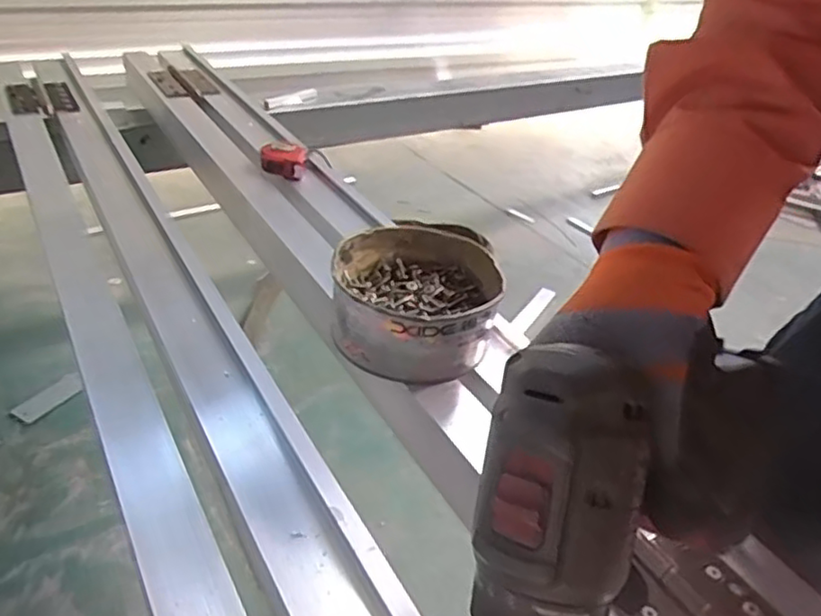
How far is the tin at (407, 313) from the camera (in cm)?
64.7
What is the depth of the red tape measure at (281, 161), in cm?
95.6
